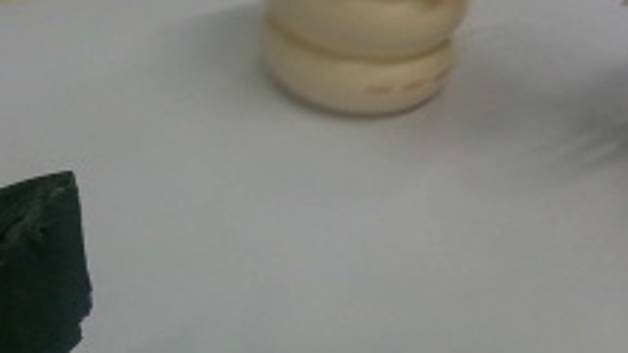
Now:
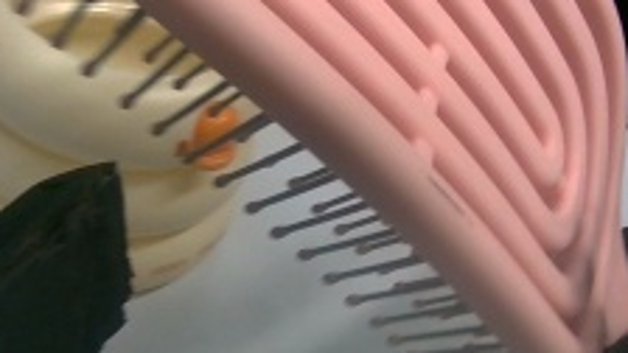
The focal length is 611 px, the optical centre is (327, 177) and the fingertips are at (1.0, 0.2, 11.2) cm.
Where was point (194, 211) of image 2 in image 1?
[440, 29]
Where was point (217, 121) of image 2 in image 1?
out of view
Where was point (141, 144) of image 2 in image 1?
out of view
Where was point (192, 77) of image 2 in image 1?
out of view
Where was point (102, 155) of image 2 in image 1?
out of view
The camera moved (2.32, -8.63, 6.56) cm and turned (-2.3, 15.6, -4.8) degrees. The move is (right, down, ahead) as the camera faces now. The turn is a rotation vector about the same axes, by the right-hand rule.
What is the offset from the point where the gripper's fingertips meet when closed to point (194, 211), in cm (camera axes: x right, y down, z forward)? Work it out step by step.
In image 1: (440, 29)
Lens distortion: small
Without the rotation = (440, 29) rotated by (2.3, -15.6, 4.8) degrees = (286, 8)
Parallax in y = 8 - 211 = -203 px
Pixels from centre = 8 - 177 = -169 px
Depth = (focal length × move down - pixels from centre × move ahead) / parallax = (611 × (-8.63) - (-169) × 6.56) / (-203) = (-5272.93 - (-1108.64)) / (-203) = -4164.29 / (-203) = 20.5 cm
Right of the camera = (x - centre x) × depth / focal length = (194 - 327) × 20.5 / 611 = -4.5 cm
Down from the camera = (y - centre y) × depth / focal length = (211 - 177) × 20.5 / 611 = 1.1 cm
Offset = (right, down, depth) - fingertips = (-4.5, 1.1, 20.5) - (1.0, 0.2, 11.2) = (-5.5, 0.9, 9.3) cm
If I closed now, would that point be between the fingertips? no
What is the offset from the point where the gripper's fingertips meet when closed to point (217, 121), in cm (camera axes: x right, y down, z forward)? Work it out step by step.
In image 1: out of view, so can't triangulate
Estimated depth ≈ 18.0 cm
Right of the camera = (x - centre x) × depth / focal length = (217 - 327) × 18.0 / 611 = -3.2 cm
Down from the camera = (y - centre y) × depth / focal length = (121 - 177) × 18.0 / 611 = -1.6 cm
Offset = (right, down, depth) - fingertips = (-3.2, -1.6, 18.0) - (1.0, 0.2, 11.2) = (-4.2, -1.8, 6.8) cm
If I closed now, would that point be between the fingertips? no
